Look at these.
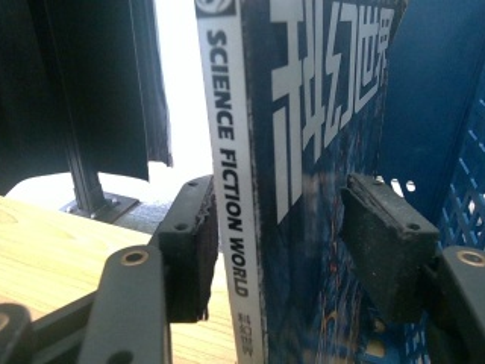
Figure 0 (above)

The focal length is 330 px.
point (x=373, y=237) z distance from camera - 8.3 cm
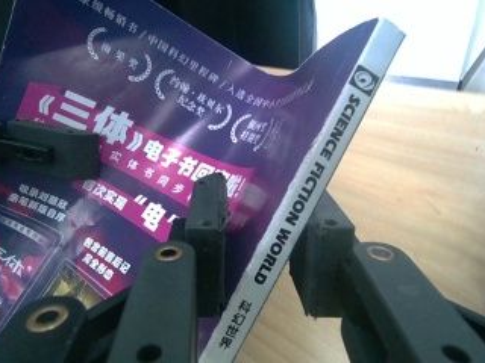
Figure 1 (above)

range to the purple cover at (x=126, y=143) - 15.6 cm
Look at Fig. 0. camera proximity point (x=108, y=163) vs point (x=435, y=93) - Point (x=435, y=93)
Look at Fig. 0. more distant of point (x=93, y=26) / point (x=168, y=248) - Point (x=93, y=26)
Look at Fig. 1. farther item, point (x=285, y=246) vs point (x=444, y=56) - Point (x=444, y=56)
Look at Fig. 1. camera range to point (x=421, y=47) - 154.5 cm
